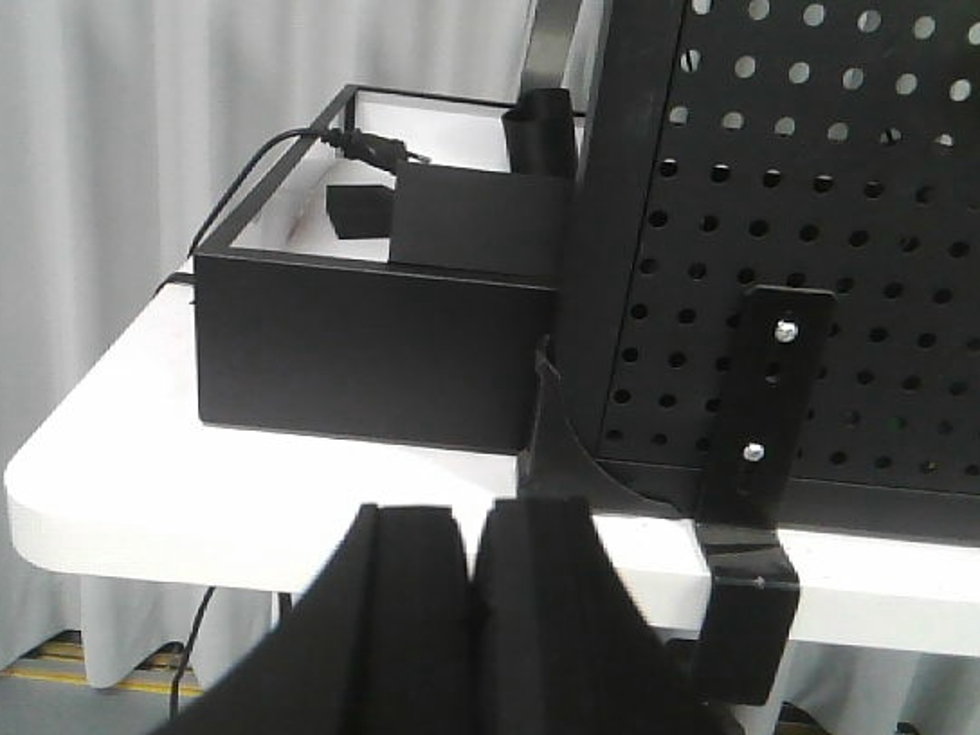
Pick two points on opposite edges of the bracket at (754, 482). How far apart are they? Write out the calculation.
Actual span ~ 14.5 cm
Edge pixels: (728, 700), (779, 287)
Apparent span = sqrt((779 - 728)**2 + (700 - 287)**2) = 416 px
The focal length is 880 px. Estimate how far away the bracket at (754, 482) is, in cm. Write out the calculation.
Depth = focal length * actual span / apparent span = 880 * 14.5 / 416 = 30.7 cm
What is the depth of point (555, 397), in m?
0.300
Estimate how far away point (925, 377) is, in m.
0.295
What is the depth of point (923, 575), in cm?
31.1
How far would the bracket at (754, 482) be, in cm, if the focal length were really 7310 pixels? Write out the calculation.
Depth = focal length * actual span / apparent span = 7310 * 14.5 / 416 = 254.8 cm
